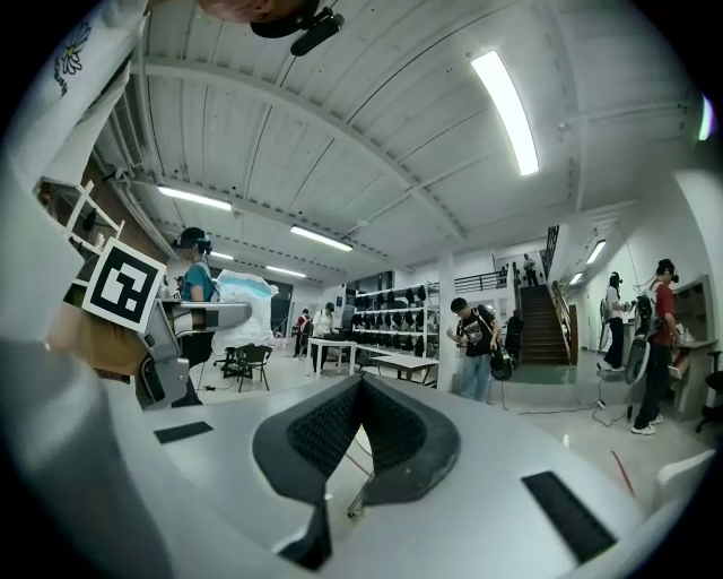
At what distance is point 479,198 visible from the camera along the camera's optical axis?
77.89 inches

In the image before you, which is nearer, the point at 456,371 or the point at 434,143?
the point at 434,143

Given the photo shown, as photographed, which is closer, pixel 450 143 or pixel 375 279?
pixel 450 143

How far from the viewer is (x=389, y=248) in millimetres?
3789

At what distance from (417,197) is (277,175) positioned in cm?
186.1

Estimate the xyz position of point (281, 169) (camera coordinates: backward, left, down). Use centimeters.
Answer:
(-179.3, 103.0, -152.8)

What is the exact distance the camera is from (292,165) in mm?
1757

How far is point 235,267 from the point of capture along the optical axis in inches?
175.91

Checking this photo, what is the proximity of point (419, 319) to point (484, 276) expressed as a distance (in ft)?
15.116

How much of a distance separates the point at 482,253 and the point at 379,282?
4.094 meters

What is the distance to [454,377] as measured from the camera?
2509mm

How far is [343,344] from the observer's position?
10.689ft

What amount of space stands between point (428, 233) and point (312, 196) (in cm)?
216.8

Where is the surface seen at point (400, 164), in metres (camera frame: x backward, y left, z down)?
(-1.698, -0.436, -1.442)

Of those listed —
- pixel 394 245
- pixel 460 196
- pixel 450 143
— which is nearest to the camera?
pixel 450 143

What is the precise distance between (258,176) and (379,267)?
332.2 cm

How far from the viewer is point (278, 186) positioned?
2076 mm

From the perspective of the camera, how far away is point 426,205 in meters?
2.060

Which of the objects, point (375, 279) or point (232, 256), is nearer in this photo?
point (232, 256)

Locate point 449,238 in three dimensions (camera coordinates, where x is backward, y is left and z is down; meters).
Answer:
(-3.004, -1.655, -0.980)

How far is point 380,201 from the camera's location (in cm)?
236.7

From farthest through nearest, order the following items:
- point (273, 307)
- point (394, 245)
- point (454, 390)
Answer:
point (273, 307) → point (394, 245) → point (454, 390)

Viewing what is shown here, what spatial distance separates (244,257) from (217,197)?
256.8 cm
